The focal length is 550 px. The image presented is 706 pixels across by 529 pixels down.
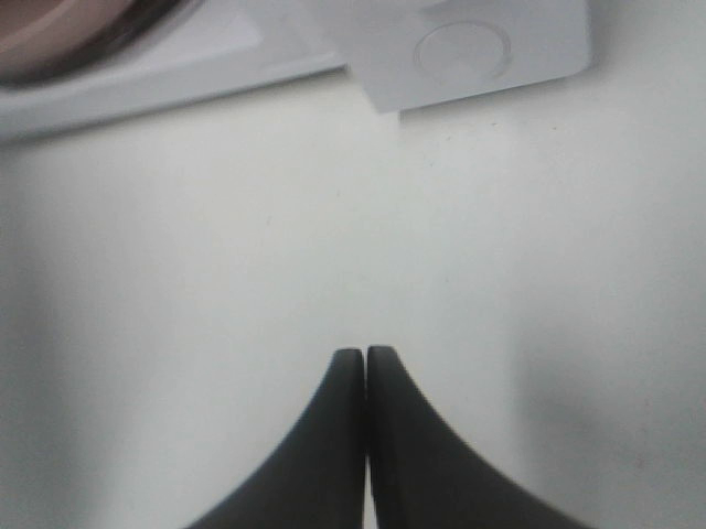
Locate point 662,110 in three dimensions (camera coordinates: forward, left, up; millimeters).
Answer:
(223, -123, 54)

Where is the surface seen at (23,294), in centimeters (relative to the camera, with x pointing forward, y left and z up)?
(35.1, 20.8, -3.2)

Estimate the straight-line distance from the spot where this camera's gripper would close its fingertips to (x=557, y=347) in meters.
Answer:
0.115

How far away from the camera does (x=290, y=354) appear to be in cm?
25.1

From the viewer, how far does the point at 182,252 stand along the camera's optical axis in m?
0.302

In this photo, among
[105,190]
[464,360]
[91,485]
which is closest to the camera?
[464,360]

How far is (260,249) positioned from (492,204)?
117mm

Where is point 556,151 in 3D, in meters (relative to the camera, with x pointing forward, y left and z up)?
(0.236, -0.086, 0.040)

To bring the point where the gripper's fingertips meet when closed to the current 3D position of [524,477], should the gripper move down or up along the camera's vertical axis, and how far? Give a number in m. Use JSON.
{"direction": "down", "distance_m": 0.051}

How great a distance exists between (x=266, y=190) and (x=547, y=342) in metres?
0.161

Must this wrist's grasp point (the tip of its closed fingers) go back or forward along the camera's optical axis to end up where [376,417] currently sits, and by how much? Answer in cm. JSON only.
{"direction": "back", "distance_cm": 2.9}

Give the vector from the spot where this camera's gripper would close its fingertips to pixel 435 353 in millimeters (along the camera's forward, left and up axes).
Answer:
(104, -33, -13)

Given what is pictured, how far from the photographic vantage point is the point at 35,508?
283 mm

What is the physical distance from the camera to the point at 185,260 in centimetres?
30.0

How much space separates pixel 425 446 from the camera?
0.079 m

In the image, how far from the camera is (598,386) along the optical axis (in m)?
0.196

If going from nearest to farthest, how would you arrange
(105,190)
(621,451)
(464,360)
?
(621,451) → (464,360) → (105,190)

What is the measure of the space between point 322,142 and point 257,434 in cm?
14.7

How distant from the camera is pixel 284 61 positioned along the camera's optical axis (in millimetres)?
208

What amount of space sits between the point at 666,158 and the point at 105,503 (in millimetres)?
290

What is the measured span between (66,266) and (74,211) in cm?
3.8

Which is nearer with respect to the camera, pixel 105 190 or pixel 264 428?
pixel 264 428

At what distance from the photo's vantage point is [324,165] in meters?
0.284

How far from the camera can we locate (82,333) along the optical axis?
1.032 ft

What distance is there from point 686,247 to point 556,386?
0.069 meters

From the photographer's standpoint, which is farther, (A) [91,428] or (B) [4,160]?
(B) [4,160]

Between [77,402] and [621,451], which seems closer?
[621,451]
